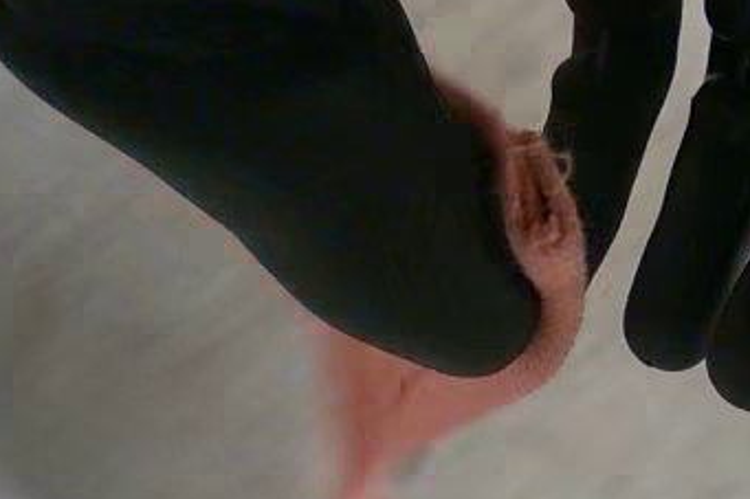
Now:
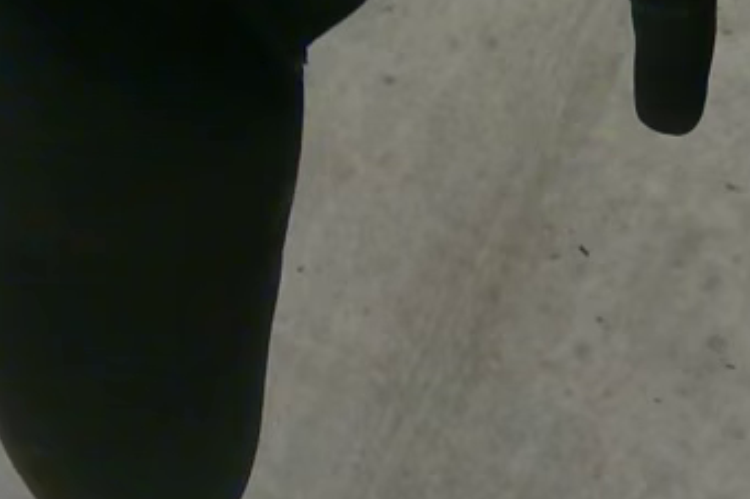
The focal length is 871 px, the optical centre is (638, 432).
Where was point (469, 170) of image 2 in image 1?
out of view
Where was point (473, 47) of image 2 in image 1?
out of view
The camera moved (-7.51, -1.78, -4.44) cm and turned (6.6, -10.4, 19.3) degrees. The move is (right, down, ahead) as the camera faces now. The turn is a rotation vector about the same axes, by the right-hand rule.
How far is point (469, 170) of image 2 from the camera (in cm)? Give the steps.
Same point in image 1: out of view, so can't triangulate
Depth by eye ≈ 69.7 cm
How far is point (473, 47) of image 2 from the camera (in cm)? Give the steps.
Same point in image 1: out of view, so can't triangulate
Depth by eye ≈ 69.8 cm
